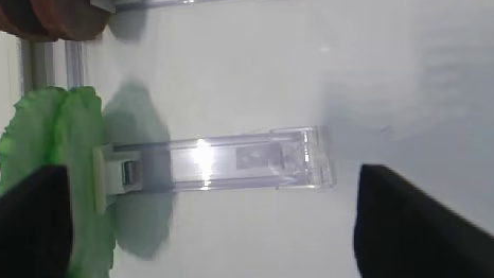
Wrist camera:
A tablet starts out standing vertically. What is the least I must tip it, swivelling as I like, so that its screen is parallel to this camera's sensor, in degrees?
~80 degrees
